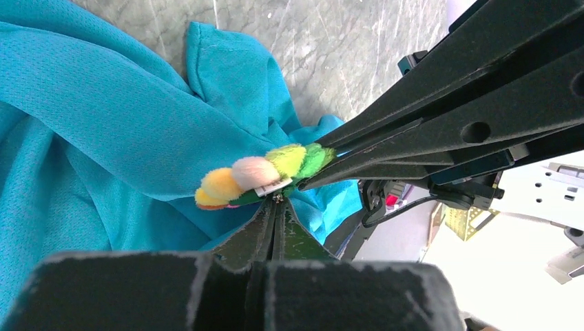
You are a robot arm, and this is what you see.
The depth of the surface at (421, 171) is 16.6cm.
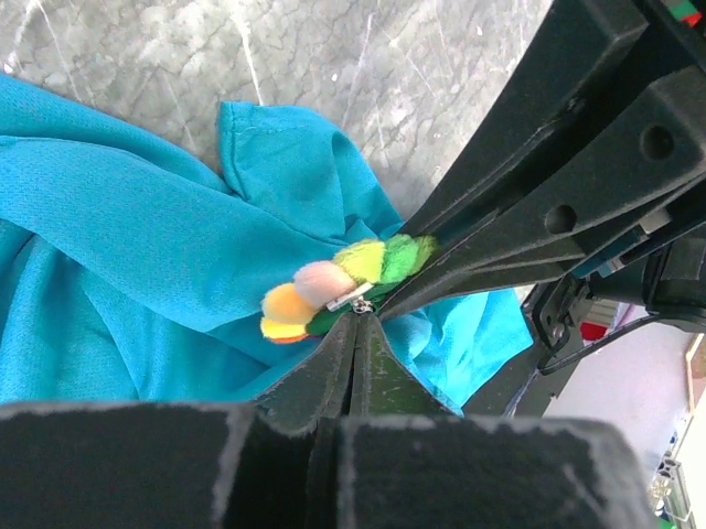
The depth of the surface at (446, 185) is 15.2cm.
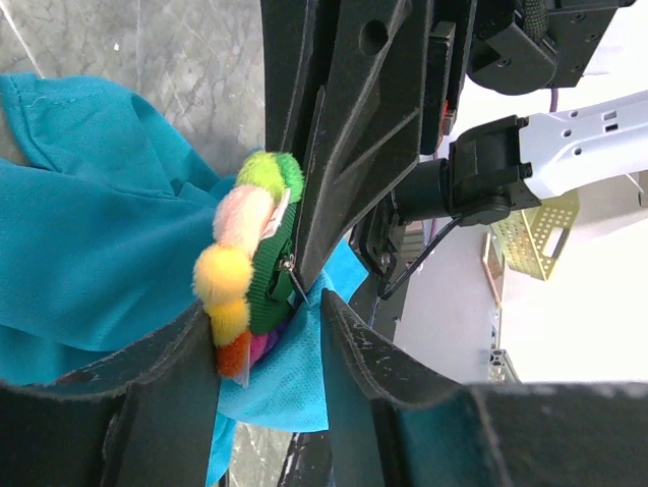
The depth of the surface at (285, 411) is 16.1cm.
